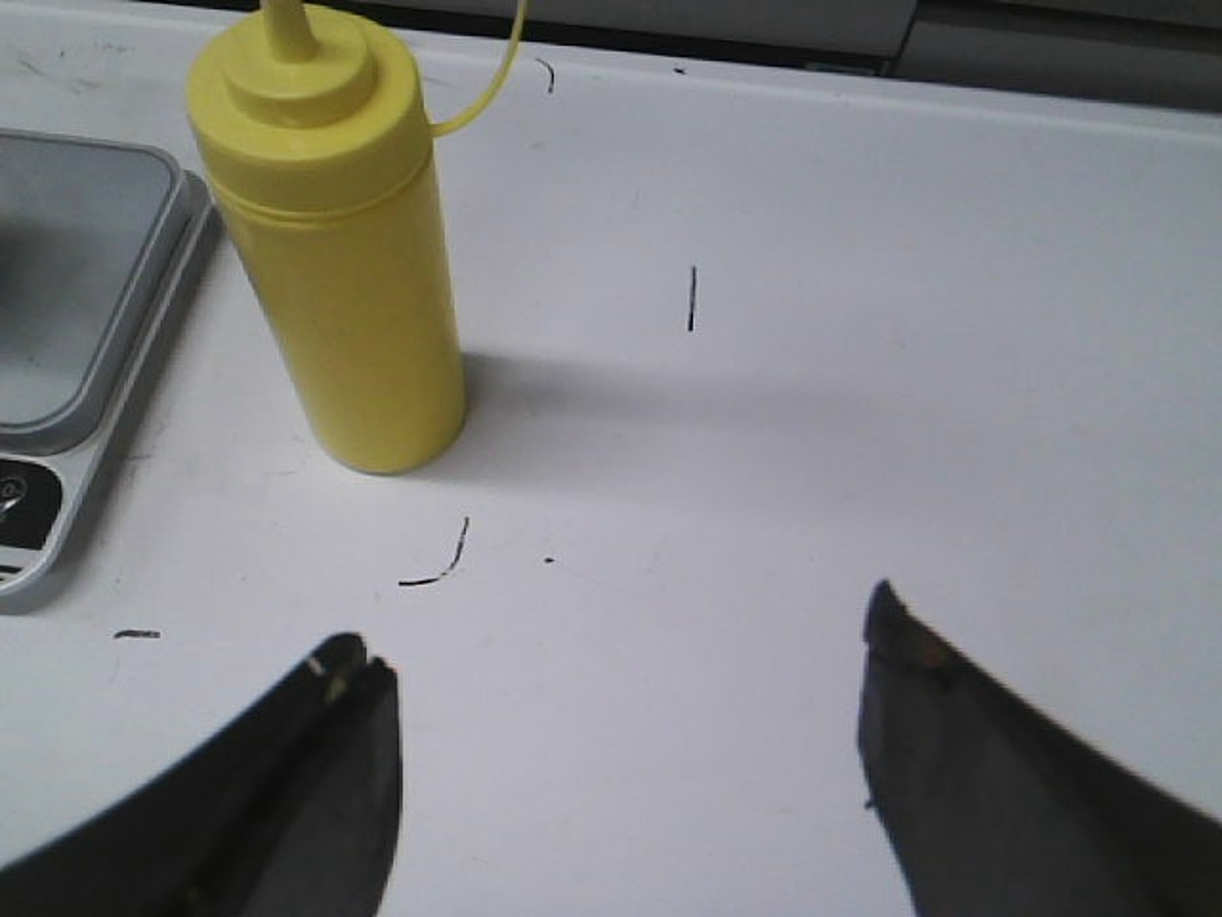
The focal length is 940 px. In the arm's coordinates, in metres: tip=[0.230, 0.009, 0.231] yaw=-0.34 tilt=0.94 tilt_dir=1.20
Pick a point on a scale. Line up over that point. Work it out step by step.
Scale: at (107, 228)
Spot straight below the gripper: below the image
Error right in the image ≈ -0.200 m
Error up in the image ≈ 0.244 m
Image right, in the arm's axes = (cos(yaw), sin(yaw)) = (cos(-0.34), sin(-0.34)) = (0.943, -0.333)
Image up, in the arm's axes = (-sin(yaw), cos(yaw)) = (0.333, 0.943)
Move = error right · image right + error up · image up = -0.200 · (0.943, -0.333) + 0.244 · (0.333, 0.943) = (-0.107, 0.297) m
Target = tip + move = (0.230, 0.009) + (-0.107, 0.297) = (0.123, 0.306) m
Distance to move = √((-0.107)² + 0.297²) = 0.316 m
Lined up before moving (within 0.02 m)? 0.316 ≥ 0.02, so no
